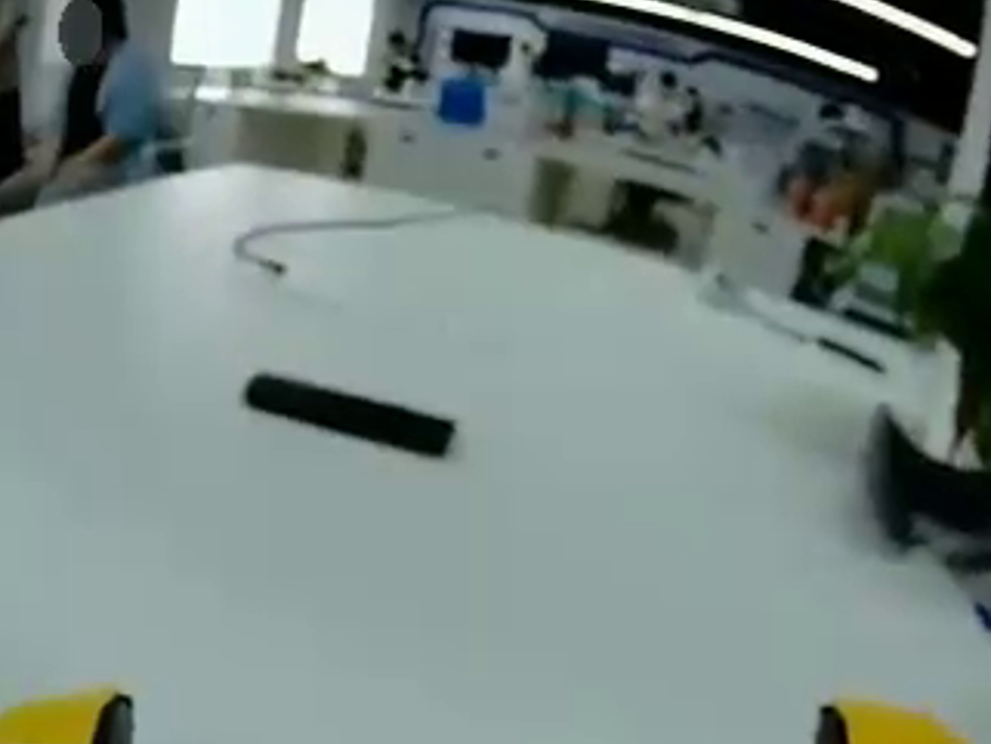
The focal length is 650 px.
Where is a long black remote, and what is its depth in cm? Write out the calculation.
Pixel: (316, 405)
Endpoints: (249, 386), (449, 441)
Apparent span = sqrt((449 - 249)^2 + (441 - 386)^2) = 207 px
Real span ≈ 14.8 cm
Distance = focal length * real span / apparent span = 650 * 14.8 / 207 = 46.5 cm
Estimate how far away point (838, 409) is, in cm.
63.4
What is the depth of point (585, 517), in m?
0.40
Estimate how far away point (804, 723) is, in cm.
26.3
